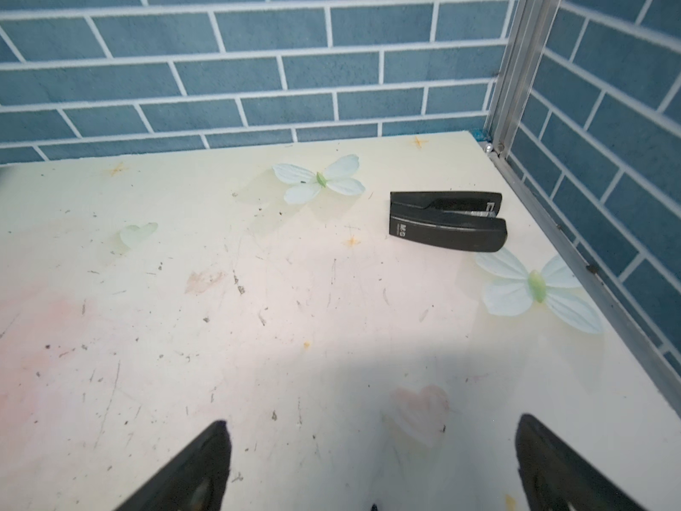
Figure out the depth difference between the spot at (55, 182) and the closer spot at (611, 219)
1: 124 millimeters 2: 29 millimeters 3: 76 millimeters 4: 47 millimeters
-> 1
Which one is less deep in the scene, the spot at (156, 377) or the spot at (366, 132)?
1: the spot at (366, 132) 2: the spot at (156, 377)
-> 2
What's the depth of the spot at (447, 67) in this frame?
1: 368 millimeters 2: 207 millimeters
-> 1
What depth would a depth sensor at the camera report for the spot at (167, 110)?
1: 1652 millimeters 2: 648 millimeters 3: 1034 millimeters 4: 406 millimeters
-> 4
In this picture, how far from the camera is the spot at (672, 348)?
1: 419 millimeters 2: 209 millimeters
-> 2
